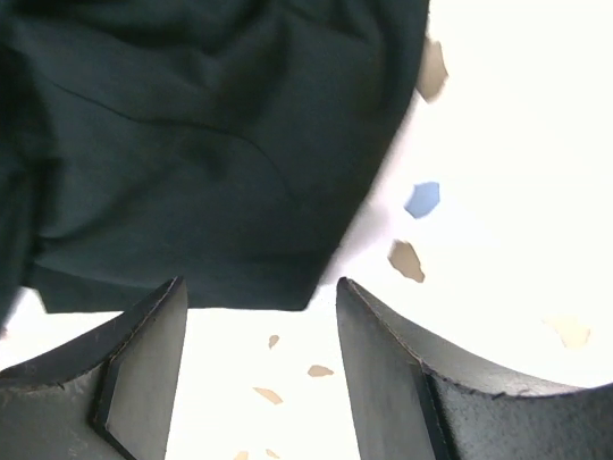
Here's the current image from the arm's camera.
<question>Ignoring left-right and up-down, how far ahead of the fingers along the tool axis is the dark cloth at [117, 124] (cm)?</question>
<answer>3.9 centimeters</answer>
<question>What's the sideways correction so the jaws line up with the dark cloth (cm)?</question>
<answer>4.7 centimeters to the left</answer>
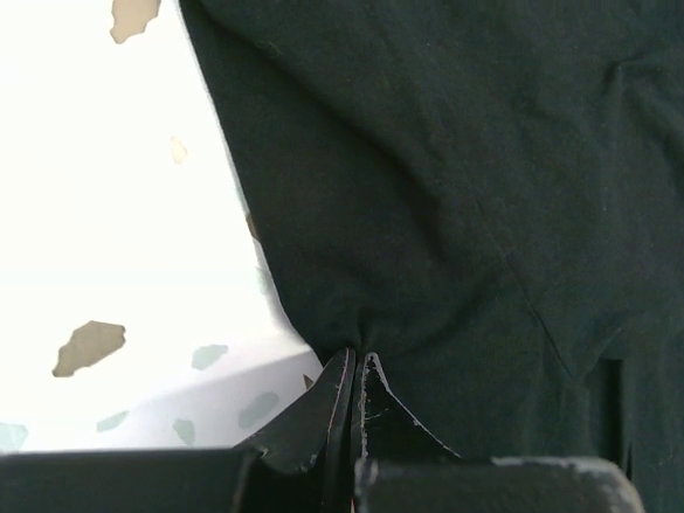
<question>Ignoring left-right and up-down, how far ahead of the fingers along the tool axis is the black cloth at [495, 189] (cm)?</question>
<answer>6.3 centimeters</answer>
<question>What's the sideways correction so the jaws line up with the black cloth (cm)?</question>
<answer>5.2 centimeters to the right</answer>
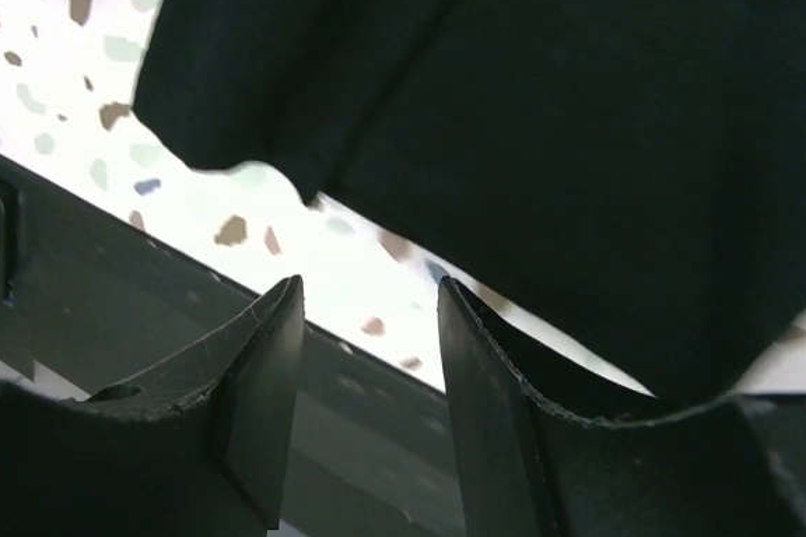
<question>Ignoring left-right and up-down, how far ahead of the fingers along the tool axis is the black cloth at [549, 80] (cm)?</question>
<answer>5.5 centimeters</answer>
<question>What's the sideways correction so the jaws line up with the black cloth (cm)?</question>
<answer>5.3 centimeters to the right</answer>
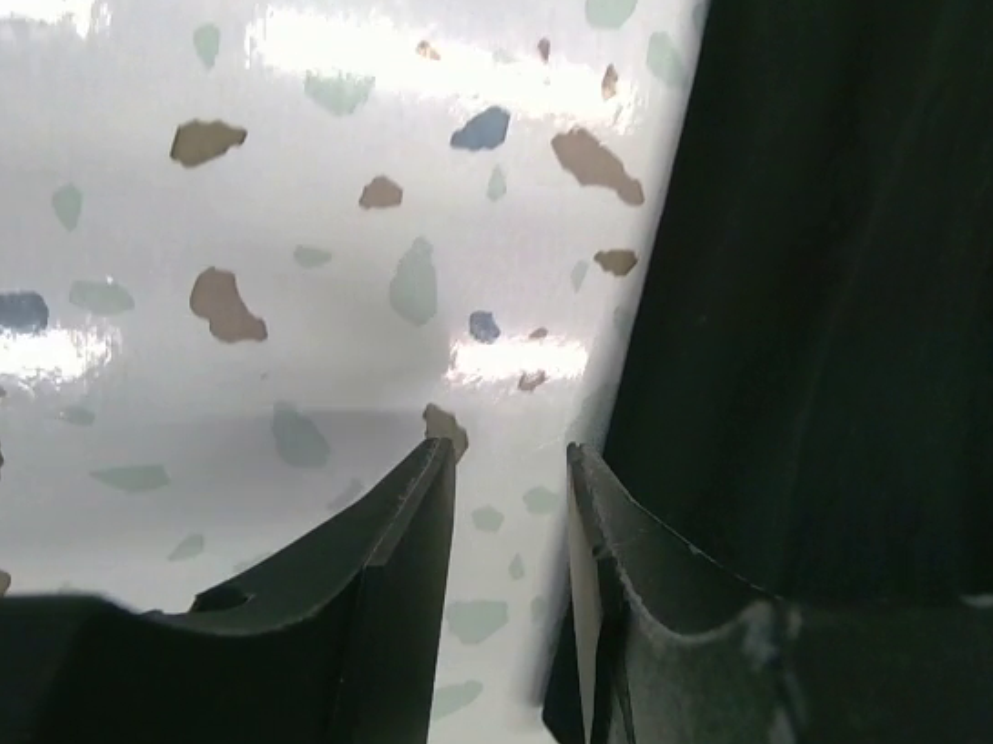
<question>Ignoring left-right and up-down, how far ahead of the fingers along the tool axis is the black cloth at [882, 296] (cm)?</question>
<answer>8.5 centimeters</answer>
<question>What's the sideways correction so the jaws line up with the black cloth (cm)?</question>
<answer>12.0 centimeters to the right</answer>
